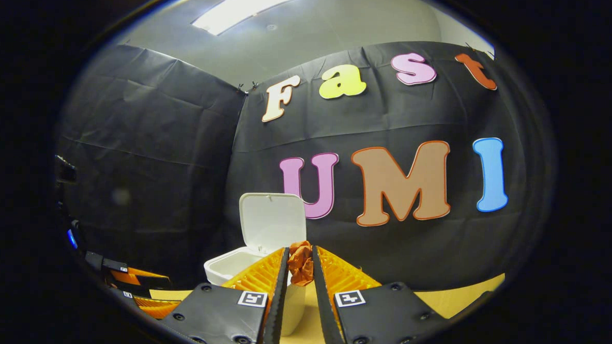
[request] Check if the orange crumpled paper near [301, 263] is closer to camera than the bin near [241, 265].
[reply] Yes.
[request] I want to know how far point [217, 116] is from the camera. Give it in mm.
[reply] 968 mm.
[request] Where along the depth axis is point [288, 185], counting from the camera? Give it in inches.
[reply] 29.5 in.
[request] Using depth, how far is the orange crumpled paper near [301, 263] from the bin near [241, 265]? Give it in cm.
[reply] 30.2 cm.
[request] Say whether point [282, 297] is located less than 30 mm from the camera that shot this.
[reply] No.
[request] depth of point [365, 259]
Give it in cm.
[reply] 51.5 cm.
